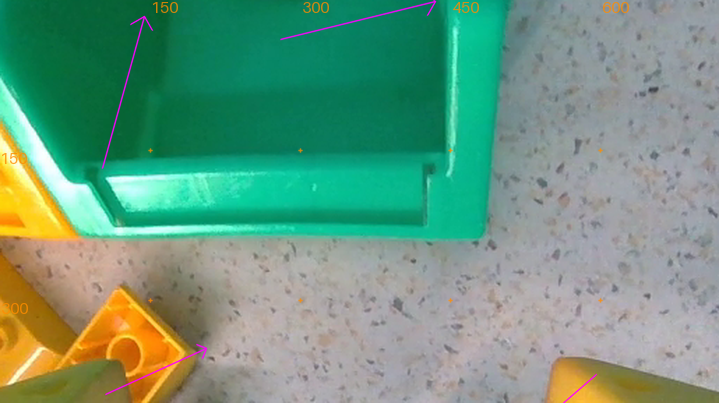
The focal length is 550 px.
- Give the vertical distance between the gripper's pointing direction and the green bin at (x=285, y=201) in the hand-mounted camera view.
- up: 0.3 centimetres
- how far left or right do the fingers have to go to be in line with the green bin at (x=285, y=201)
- left: 1.3 centimetres
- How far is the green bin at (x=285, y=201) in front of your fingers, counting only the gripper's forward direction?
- approximately 6.3 centimetres
